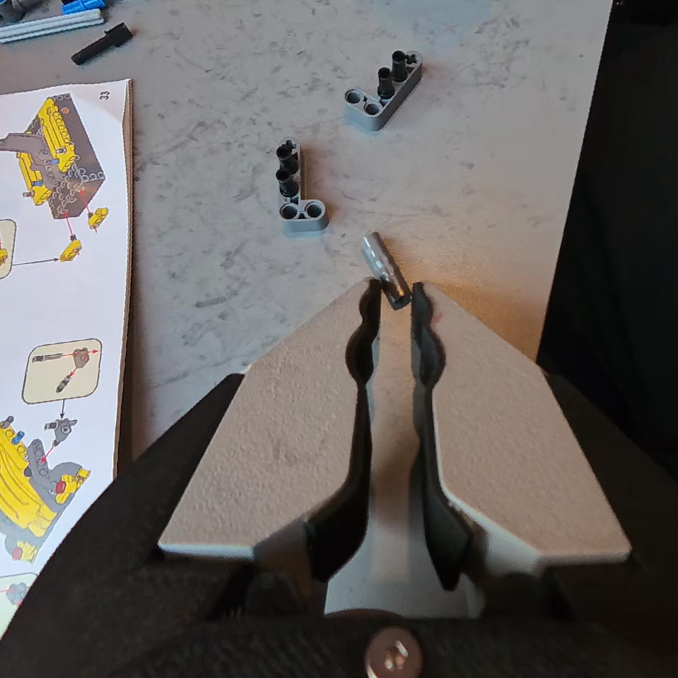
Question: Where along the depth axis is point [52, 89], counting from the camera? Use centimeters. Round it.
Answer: 18 centimeters

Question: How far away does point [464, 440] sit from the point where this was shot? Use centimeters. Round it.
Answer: 8 centimeters

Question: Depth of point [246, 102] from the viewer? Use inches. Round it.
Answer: 7 inches

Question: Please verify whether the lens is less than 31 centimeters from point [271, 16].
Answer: yes

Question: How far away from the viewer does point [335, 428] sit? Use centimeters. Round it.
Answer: 8 centimeters

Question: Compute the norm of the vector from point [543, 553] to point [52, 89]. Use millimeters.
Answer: 214 millimeters

